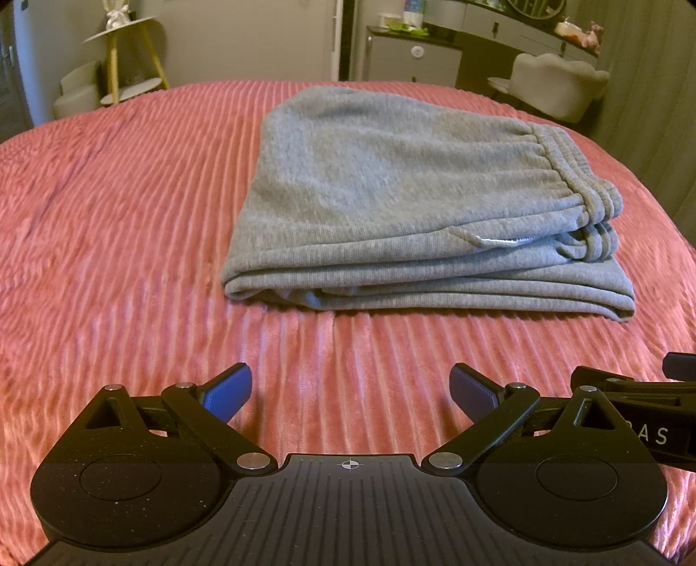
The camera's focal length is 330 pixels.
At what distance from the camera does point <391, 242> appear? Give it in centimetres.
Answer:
22.1 centimetres
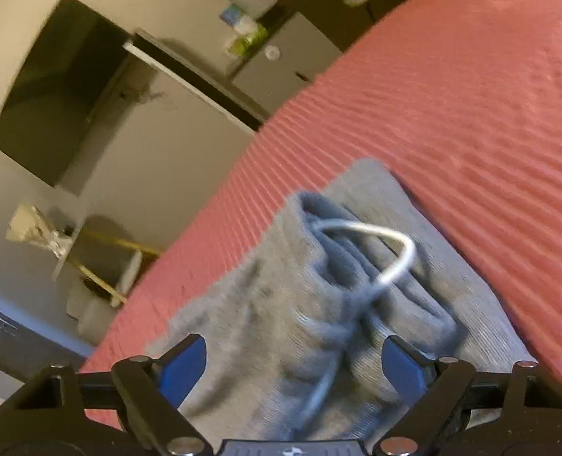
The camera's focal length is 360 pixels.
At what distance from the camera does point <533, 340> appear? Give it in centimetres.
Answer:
14.7 centimetres
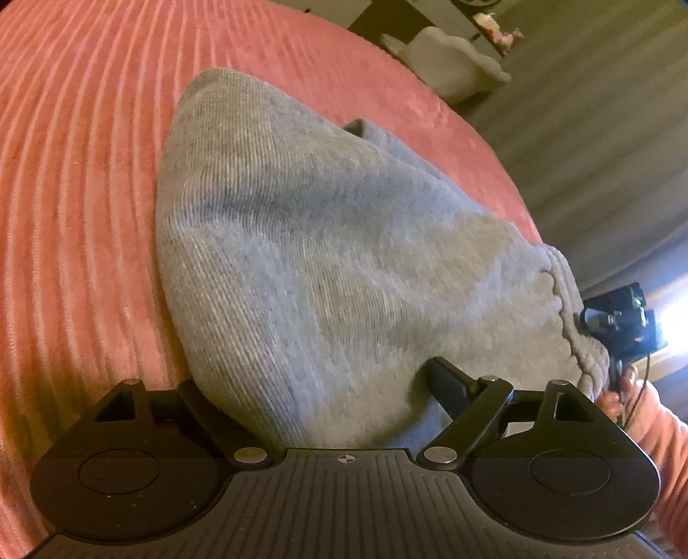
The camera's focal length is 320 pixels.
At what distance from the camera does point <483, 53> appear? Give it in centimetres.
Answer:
109.6 centimetres
